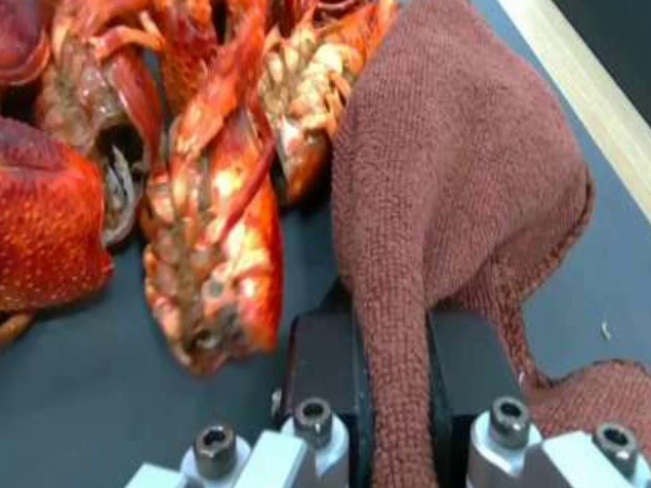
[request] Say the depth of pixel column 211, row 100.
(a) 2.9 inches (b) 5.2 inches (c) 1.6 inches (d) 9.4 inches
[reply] (b) 5.2 inches
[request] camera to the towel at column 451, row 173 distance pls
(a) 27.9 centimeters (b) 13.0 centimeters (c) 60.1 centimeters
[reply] (b) 13.0 centimeters
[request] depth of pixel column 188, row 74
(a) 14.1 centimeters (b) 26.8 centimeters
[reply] (a) 14.1 centimeters
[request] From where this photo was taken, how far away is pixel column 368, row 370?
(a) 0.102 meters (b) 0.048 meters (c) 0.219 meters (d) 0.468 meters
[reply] (a) 0.102 meters
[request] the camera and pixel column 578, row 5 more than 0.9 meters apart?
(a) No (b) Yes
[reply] (a) No
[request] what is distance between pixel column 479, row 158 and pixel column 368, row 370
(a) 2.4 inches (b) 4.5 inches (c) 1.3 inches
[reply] (a) 2.4 inches
